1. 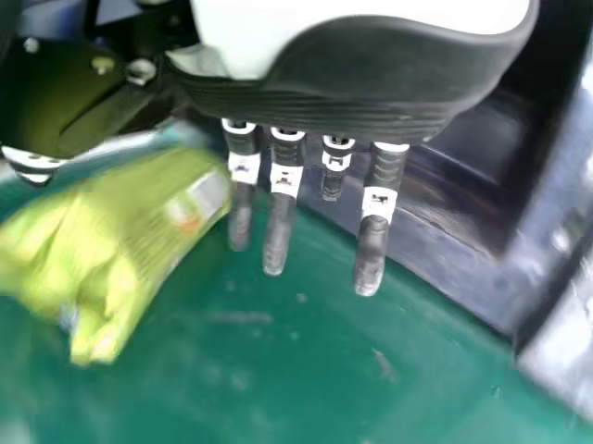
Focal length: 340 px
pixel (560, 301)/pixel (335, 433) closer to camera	pixel (335, 433)
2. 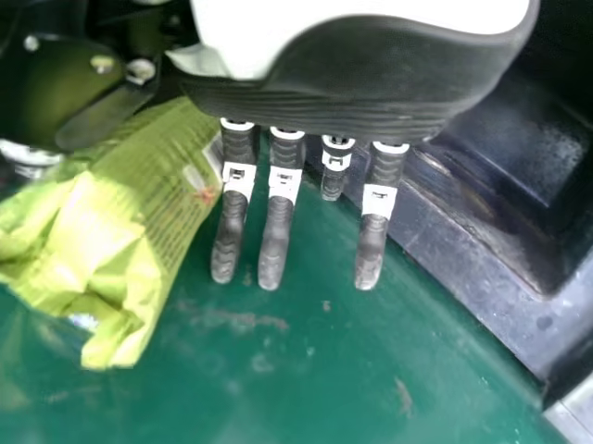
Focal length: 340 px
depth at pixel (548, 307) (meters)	0.170
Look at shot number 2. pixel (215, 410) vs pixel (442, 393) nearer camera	pixel (215, 410)
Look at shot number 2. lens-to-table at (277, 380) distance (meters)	0.118
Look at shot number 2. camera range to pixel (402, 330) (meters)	0.180
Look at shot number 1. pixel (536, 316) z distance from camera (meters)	0.184
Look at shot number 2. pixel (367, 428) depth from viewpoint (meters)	0.113
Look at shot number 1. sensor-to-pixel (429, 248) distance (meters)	0.236
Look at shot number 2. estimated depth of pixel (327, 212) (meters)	0.264
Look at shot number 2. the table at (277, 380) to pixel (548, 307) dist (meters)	0.168
